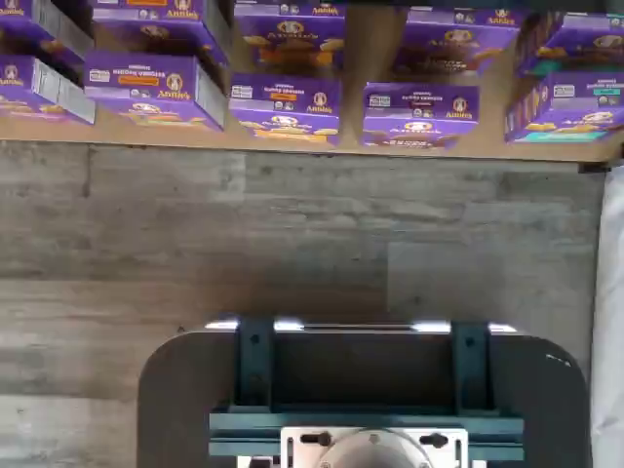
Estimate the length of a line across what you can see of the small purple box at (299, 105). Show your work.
Actual size: about 13.4 cm
Edges: (230, 101), (338, 108)
Apparent size = sqrt((338 - 230)^2 + (108 - 101)^2) = 108 px
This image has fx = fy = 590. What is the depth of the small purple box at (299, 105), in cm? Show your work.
Distance from the camera = focal length * actual size / apparent size = 590 * 13.4 / 108 = 73.2 cm
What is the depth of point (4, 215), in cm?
101.5
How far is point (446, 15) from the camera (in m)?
0.716
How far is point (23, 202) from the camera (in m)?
1.014
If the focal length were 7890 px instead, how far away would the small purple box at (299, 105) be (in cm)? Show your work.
Distance from the camera = focal length * actual size / apparent size = 7890 * 13.4 / 108 = 978.9 cm
